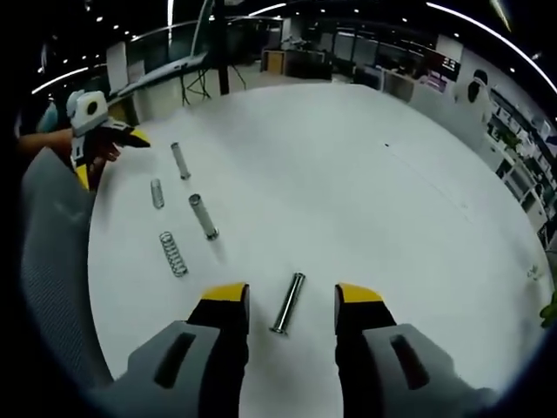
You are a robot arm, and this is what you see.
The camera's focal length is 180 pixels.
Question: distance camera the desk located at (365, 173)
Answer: approx. 26.8 centimeters

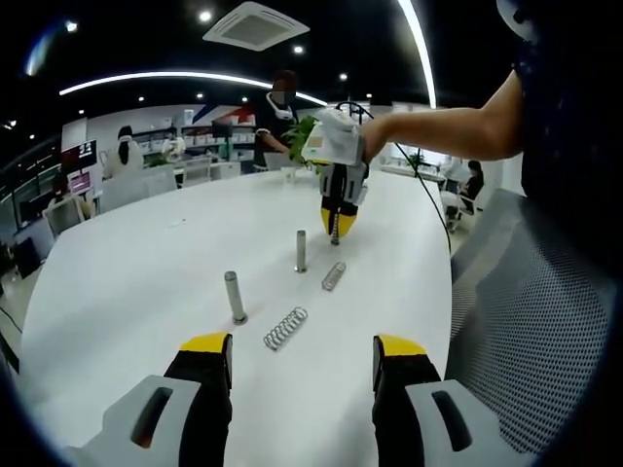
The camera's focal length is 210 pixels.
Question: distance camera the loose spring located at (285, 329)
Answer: approx. 18.8 centimeters

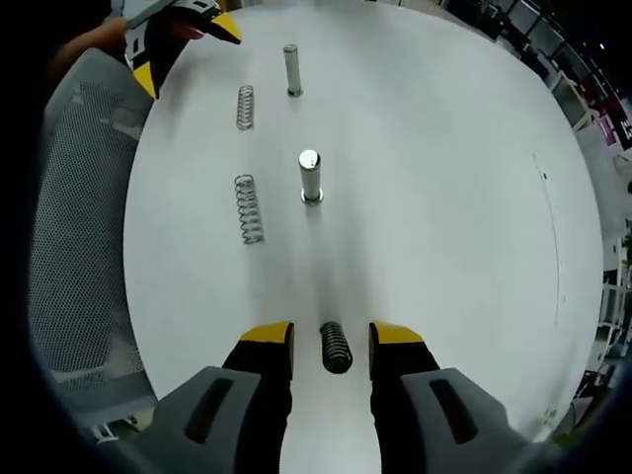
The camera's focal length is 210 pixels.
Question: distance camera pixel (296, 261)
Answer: approx. 14.9 centimeters

